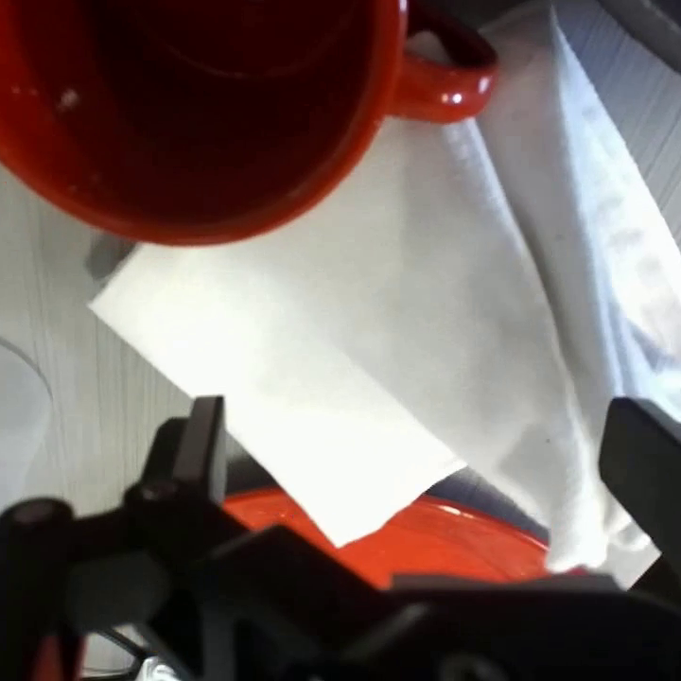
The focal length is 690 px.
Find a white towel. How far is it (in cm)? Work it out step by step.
Position in the image: (419, 334)
Edge pixels: (270, 470), (664, 222)
Apparent size = √((664 - 270)² + (470 - 222)²) = 466 px
True size ≈ 15.9 cm
Distance = focal length × true size / apparent size = 690 × 15.9 / 466 = 23.5 cm
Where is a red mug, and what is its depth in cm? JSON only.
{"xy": [180, 114], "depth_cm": 18.8}
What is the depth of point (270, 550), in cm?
9.3
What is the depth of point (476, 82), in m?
0.138
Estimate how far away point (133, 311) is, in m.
0.243
